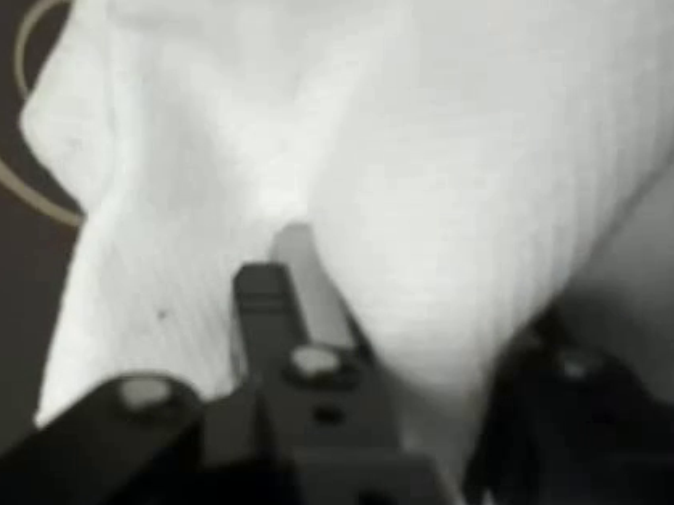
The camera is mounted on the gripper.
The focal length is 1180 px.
- Tell me the distance between the camera and the spot at pixel (493, 391).
A: 1.7 in
B: 3.1 in
C: 5.5 in
- C
- What depth does the camera see the spot at pixel (364, 8) at?
A: 2.8 in
B: 5.8 in
- B
- Camera-to-spot at pixel (288, 13) range?
A: 3.5 in
B: 2.0 in
C: 6.1 in
D: 1.2 in
- C
- What distance is the spot at pixel (388, 4) from the camera at?
A: 27.1 in
B: 5.7 in
C: 16.1 in
D: 9.6 in
- B
